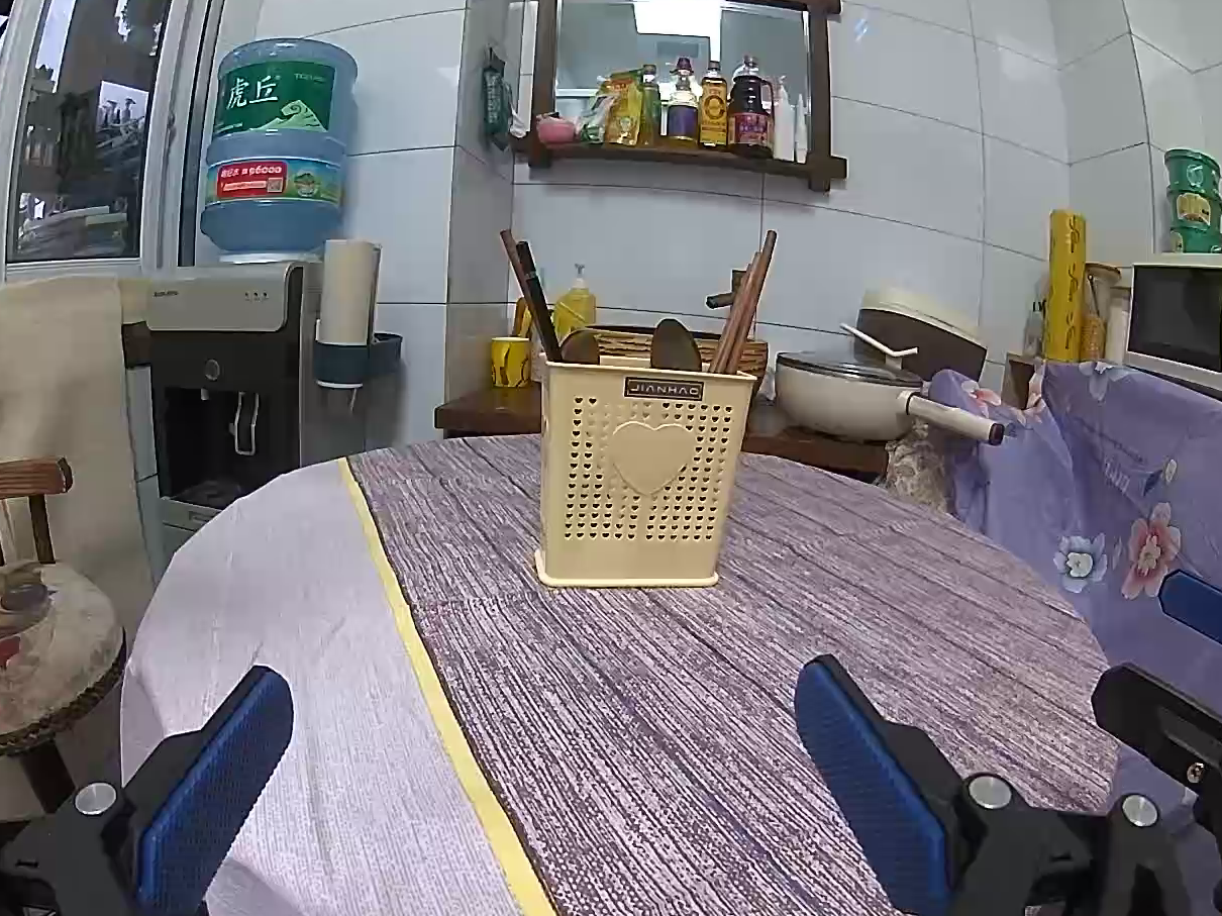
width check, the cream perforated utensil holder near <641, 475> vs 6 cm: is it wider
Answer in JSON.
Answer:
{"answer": true}
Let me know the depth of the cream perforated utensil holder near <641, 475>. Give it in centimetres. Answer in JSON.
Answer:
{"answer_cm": 40.9}
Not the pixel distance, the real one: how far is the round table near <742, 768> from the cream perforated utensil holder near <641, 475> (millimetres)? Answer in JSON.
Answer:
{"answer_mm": 209}
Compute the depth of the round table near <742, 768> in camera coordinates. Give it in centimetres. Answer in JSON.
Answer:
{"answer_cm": 25.4}
